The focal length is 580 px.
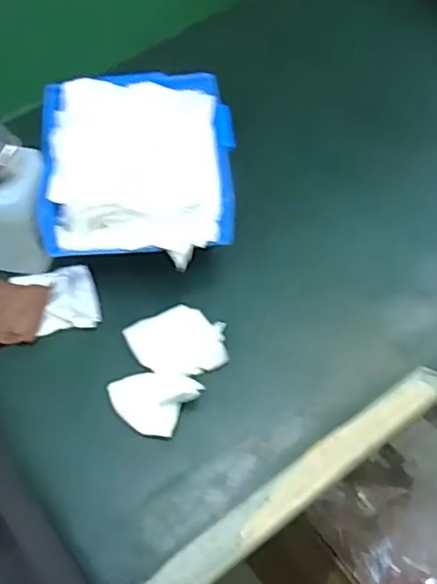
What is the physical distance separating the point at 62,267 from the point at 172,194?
0.10m

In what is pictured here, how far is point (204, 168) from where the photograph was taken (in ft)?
1.28

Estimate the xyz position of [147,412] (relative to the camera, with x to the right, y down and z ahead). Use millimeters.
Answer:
(-45, 74, 355)

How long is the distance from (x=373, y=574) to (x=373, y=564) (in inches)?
0.52

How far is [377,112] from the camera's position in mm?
510

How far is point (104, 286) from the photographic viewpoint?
409 millimetres

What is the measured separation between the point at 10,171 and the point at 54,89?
0.10 m

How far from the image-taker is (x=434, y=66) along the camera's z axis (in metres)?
0.53

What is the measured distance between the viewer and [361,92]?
0.52 meters

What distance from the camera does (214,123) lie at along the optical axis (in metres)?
0.40

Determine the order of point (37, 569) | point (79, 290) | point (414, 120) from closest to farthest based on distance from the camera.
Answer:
point (37, 569) < point (79, 290) < point (414, 120)

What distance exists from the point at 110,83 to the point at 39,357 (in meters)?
0.20

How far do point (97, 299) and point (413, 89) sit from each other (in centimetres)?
33.1

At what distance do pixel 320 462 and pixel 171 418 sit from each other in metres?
0.09

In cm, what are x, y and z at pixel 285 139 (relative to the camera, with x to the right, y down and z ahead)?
(5.4, -12.5, 48.7)

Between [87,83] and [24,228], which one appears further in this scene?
[87,83]

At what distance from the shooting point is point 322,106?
1.668 ft

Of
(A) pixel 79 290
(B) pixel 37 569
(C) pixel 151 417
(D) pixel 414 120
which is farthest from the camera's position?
(D) pixel 414 120

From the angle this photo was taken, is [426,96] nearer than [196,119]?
No

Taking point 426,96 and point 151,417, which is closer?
point 151,417

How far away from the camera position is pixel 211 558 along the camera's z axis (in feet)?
1.05

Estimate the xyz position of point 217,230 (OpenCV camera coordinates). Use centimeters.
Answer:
(-0.1, -4.0, 37.9)

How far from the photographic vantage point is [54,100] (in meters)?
0.41
